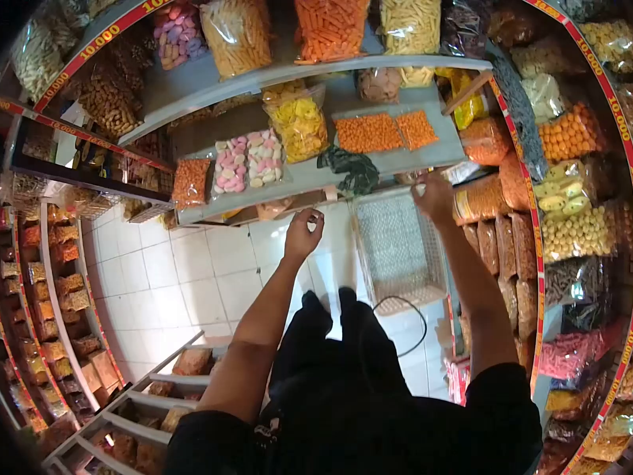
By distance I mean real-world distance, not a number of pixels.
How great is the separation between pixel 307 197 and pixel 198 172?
550mm

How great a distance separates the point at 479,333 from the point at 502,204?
642 millimetres

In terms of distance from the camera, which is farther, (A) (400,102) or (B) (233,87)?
(A) (400,102)

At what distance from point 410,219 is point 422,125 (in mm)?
692

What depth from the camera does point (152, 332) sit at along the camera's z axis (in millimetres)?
1315

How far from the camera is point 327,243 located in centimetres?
136.7

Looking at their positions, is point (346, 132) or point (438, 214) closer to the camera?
point (438, 214)

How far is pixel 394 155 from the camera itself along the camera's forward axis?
2.536 feet

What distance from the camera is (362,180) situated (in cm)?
75.2

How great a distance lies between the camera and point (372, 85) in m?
0.67

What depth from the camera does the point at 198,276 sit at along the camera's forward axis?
137.4 cm

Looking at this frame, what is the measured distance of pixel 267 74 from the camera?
0.46 m

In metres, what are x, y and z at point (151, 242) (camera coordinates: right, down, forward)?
(-1.092, 0.039, 1.338)

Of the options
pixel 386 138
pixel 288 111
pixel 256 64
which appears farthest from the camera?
pixel 386 138

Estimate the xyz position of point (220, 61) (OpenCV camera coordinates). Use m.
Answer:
(-0.221, -0.386, 0.405)

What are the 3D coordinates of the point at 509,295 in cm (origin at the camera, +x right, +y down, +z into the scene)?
(73.7, 23.2, 70.0)

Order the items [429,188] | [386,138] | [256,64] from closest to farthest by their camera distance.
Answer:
[256,64]
[429,188]
[386,138]

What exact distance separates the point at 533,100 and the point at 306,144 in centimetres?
71.3

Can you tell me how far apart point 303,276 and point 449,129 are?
1061 mm

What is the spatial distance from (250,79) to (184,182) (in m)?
0.42

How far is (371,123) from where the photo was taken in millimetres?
714

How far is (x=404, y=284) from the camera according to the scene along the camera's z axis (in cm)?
130.2
